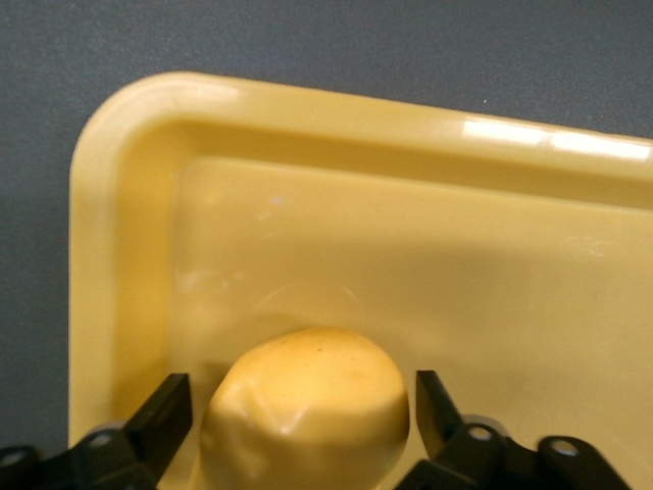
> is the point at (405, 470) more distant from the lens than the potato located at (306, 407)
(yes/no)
yes
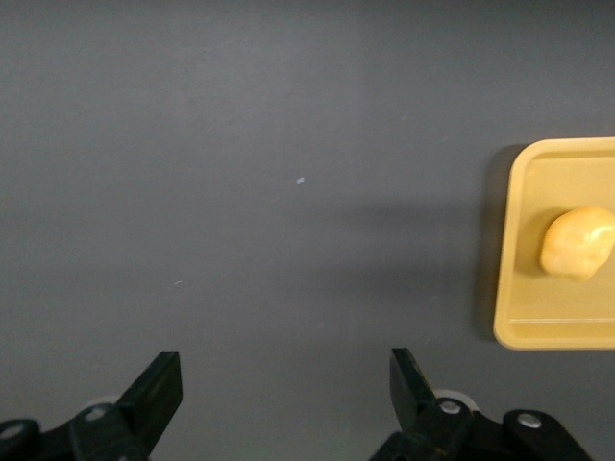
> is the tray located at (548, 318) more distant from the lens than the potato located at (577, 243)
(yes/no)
yes
